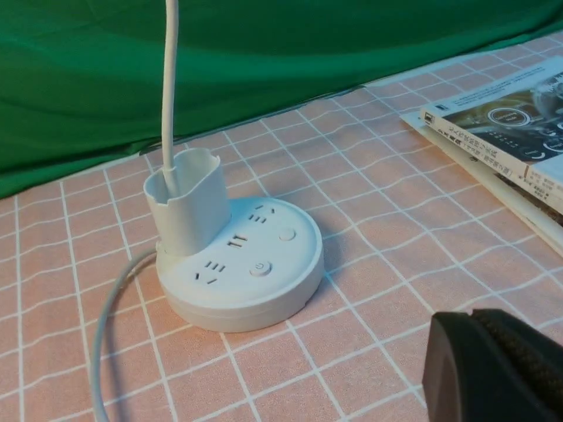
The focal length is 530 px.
Give me the depth of point [424, 326]. Roughly is fine. Tell me briefly.
383 millimetres or so.
How far away does point [398, 206] sit from the point where this was shot? Roughly is fine. Answer in a sentence.
It's 497 millimetres away.
Tell me the distance from the camera to point [344, 223]. Roughly is fine. Tell me briefly.
485 millimetres, roughly.
When you look at this picture and think about how far things are from the camera, which would you say is nearer, point [179, 273] or point [425, 41]? Answer in a sentence.
That would be point [179, 273].
distance from camera to point [368, 334]? Roughly is fine. Tell me briefly.
Roughly 383 millimetres from the viewpoint.
